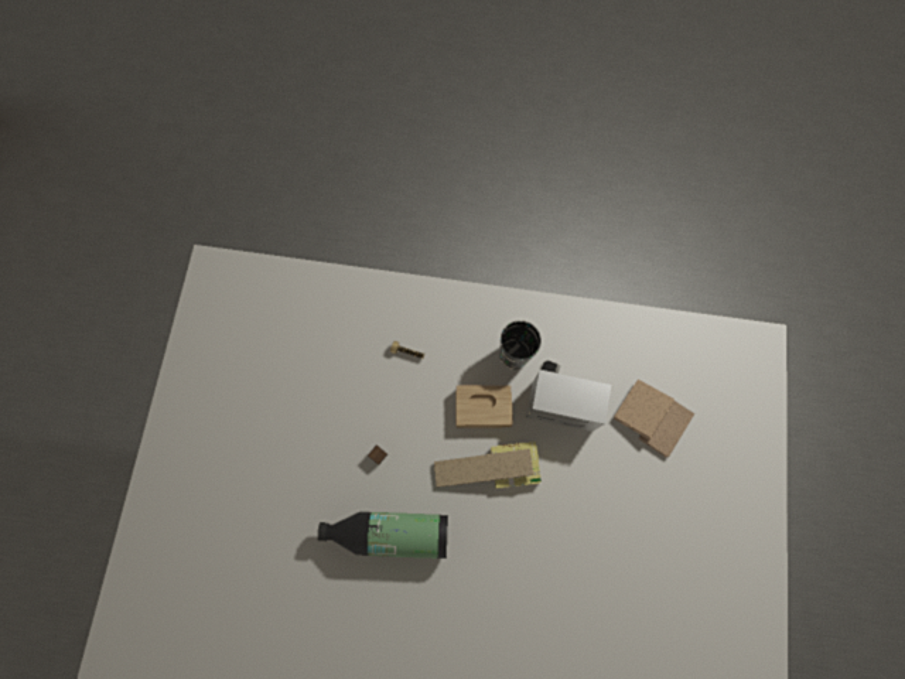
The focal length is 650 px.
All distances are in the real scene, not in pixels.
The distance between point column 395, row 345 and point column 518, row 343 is 22.5cm.
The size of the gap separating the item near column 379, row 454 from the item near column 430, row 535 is 7.9cm.
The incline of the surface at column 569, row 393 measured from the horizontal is 0°.
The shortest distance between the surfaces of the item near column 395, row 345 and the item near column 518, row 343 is 13.4cm.
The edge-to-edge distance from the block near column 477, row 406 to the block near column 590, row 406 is 2.8cm.
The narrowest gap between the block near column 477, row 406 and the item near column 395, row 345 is 7.9cm.
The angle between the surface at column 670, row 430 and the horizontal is 0°.
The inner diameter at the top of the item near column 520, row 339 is 6.7cm.
